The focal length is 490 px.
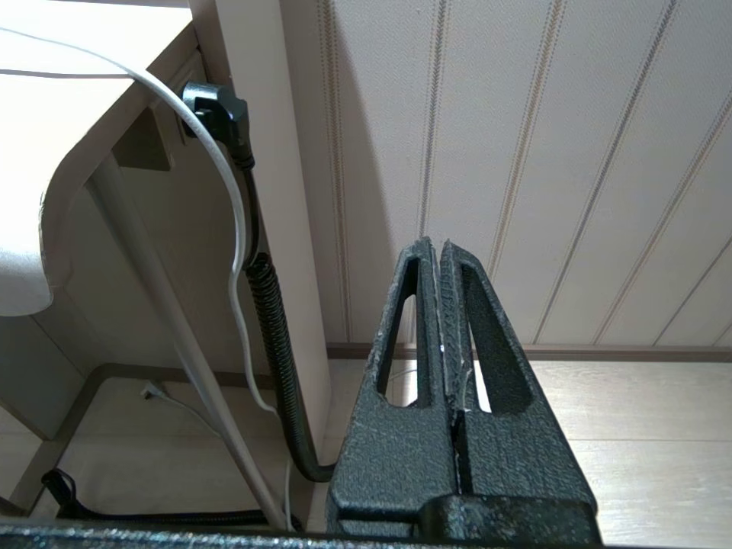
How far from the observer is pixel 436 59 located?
0.567 metres

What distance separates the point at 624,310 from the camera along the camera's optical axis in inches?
35.33

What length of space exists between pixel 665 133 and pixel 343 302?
55.9 centimetres

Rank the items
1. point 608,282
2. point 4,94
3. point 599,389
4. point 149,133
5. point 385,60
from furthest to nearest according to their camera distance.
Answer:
point 599,389 → point 608,282 → point 385,60 → point 149,133 → point 4,94

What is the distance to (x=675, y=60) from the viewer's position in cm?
54.6

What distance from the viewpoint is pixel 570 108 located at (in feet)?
1.957

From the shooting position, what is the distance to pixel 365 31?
547 millimetres

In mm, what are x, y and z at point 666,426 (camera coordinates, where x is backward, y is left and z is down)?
(-931, -597, 302)

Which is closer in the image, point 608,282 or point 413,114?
point 413,114

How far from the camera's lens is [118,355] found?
0.971m

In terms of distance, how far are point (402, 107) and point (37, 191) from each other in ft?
1.562

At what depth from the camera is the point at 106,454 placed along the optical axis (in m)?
0.917

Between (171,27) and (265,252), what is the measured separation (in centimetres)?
19.0

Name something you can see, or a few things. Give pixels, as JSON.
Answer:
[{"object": "table leg", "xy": [180, 335]}]

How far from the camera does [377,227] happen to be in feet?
2.490

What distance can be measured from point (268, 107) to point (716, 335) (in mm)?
980

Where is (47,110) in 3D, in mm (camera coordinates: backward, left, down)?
(-241, 150, -77)

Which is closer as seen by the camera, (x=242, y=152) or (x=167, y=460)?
(x=242, y=152)
